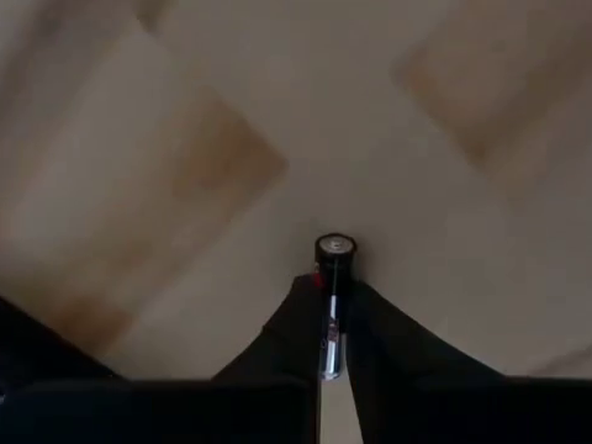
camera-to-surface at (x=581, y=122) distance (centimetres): 8.0
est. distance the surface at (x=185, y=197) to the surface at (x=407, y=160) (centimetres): 5.3
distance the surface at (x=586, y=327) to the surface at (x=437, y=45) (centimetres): 8.2
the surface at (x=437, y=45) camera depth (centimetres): 7.6
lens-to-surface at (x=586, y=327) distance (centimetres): 10.3
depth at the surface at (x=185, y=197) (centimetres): 9.9
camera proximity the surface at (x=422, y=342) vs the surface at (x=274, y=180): surface at (x=422, y=342)
